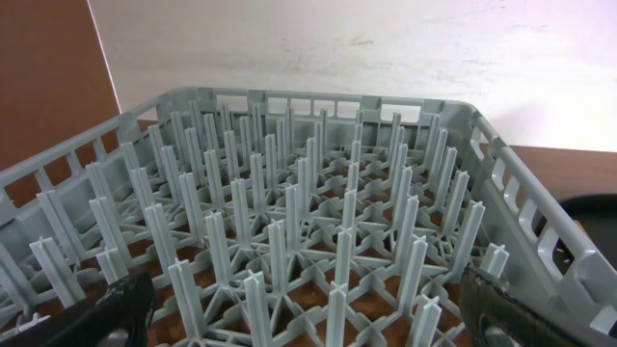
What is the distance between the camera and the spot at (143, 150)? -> 442 mm
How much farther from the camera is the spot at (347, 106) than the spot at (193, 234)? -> 213 mm
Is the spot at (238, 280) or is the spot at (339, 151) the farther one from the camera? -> the spot at (339, 151)
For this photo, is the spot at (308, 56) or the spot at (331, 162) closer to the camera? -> the spot at (331, 162)
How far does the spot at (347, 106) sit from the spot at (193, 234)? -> 340 mm
